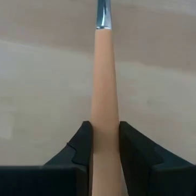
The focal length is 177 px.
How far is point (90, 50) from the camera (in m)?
0.150
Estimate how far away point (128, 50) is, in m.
0.147
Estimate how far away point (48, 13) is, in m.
0.151
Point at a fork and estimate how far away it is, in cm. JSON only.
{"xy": [103, 81], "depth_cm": 10.3}
